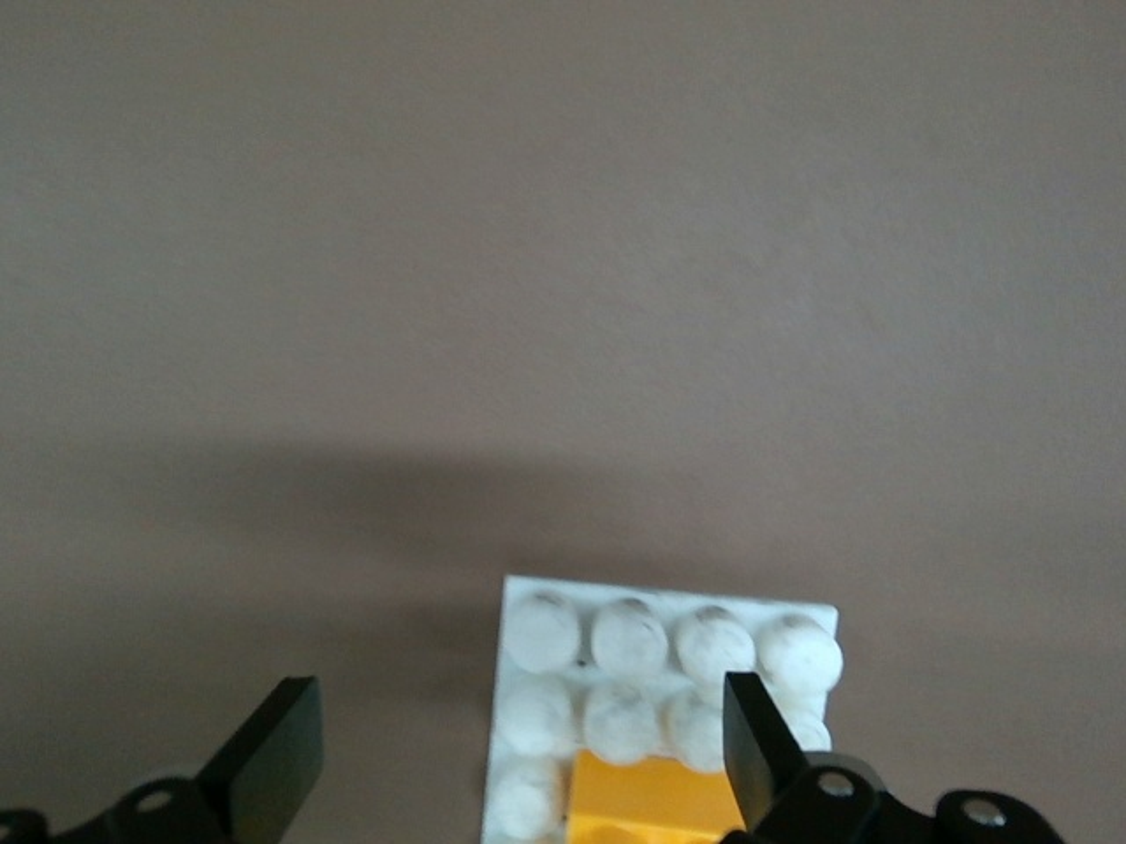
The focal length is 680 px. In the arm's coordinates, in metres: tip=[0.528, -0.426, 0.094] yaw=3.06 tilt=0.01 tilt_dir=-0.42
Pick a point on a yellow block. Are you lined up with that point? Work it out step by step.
Yellow block: at (655, 800)
Where the gripper would land: (543, 569)
Offset right in the image ≈ 0.038 m
Offset up in the image ≈ -0.073 m
Image right, in the arm's axes = (cos(yaw), sin(yaw)) = (cos(3.06), sin(3.06)) = (-0.997, 0.082)
Image up, in the arm's axes = (-sin(yaw), cos(yaw)) = (-0.082, -0.997)
Move = offset right × image right + offset up × image up = 0.038 × (-0.997, 0.082) + (-0.073) × (-0.082, -0.997) = (-0.032, 0.076) m
Target = tip + move = (0.528, -0.426) + (-0.032, 0.076) = (0.496, -0.350) m
Length of the move = √((-0.032)² + 0.076²) = 0.082 m
Lined up (within 0.02 m)? 0.082 ≥ 0.02, so no
